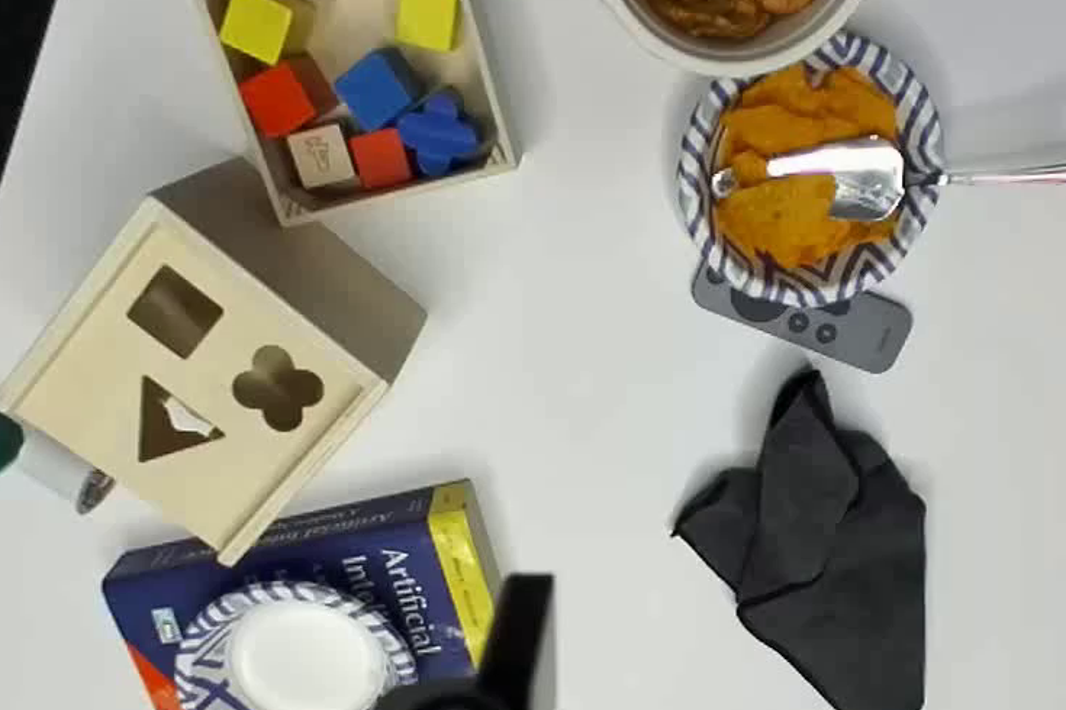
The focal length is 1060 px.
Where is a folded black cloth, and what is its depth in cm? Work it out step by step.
Pixel: (836, 574)
Edges: (751, 633), (917, 493)
Apparent size = √((917 - 751)² + (633 - 493)²) = 217 px
Actual size ≈ 14.6 cm
Distance from the camera = focal length × actual size / apparent size = 1060 × 14.6 / 217 = 71.3 cm
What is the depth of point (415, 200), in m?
0.631
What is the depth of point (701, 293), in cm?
65.7
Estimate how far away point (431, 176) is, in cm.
59.1
